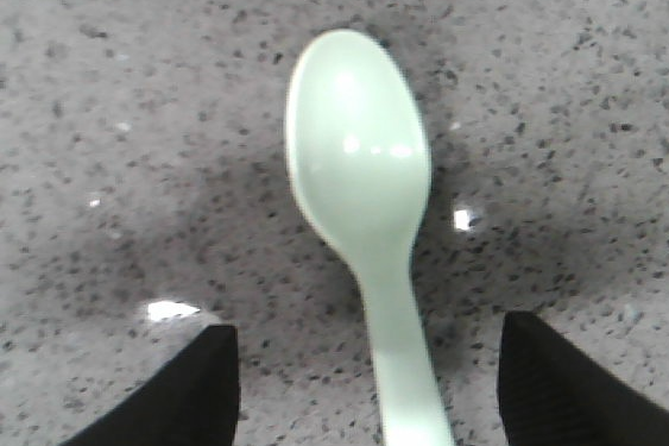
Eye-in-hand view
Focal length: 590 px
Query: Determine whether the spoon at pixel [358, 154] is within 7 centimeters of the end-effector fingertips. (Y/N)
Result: Y
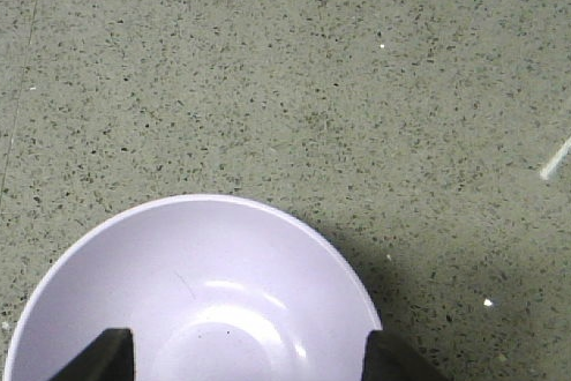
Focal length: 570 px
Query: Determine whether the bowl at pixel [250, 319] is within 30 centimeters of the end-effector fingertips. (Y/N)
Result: Y
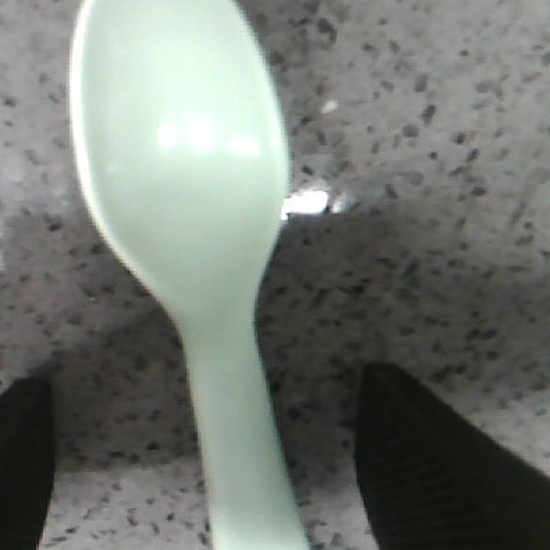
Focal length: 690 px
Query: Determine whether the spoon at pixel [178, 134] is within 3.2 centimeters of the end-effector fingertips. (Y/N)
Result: N
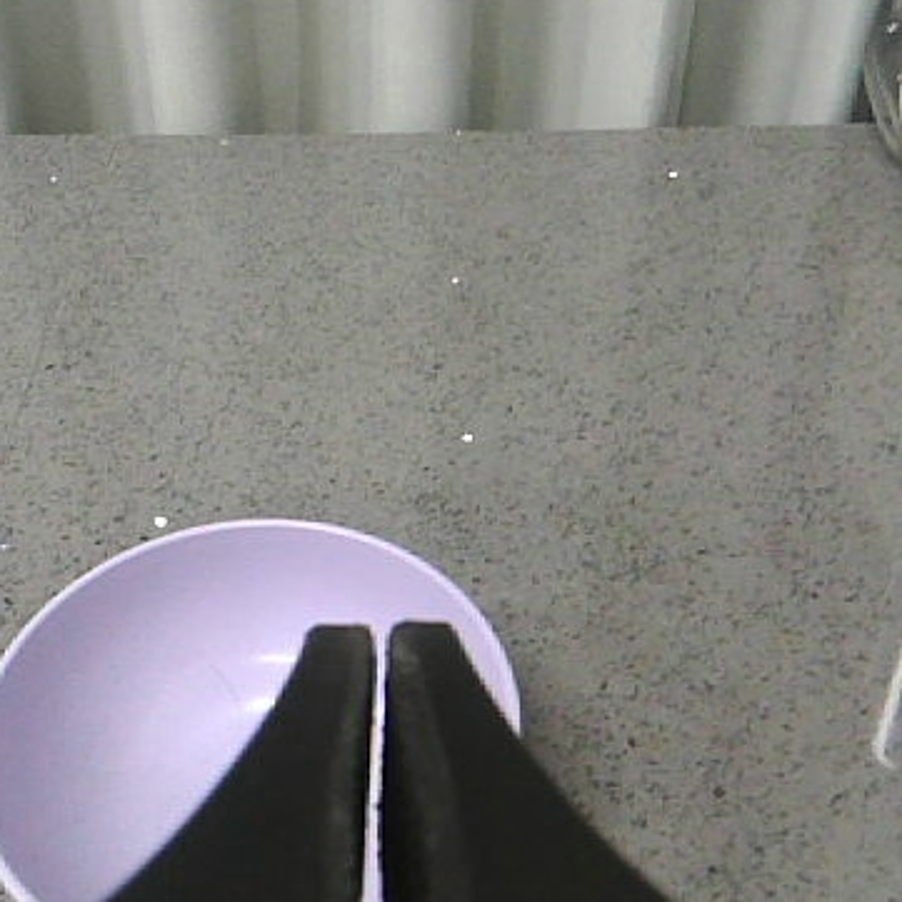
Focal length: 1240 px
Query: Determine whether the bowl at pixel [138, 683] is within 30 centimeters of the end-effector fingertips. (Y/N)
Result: Y
